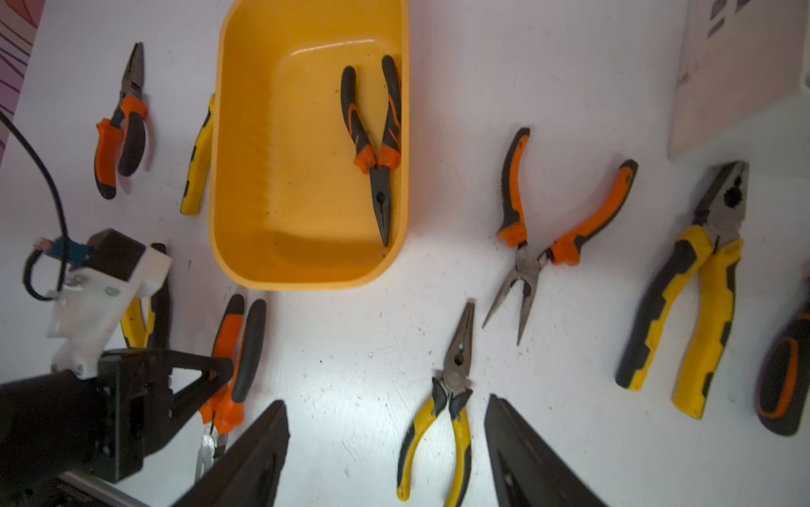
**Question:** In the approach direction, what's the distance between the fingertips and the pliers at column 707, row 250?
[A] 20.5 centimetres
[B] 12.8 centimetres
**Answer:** [B]

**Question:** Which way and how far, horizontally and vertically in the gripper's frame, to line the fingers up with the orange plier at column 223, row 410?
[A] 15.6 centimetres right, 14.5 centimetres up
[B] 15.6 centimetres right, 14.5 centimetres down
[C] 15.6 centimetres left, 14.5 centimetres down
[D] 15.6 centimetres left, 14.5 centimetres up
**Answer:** [C]

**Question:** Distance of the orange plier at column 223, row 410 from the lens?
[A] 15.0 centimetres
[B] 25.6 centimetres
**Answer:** [B]

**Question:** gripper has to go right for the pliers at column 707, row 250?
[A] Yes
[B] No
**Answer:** [A]

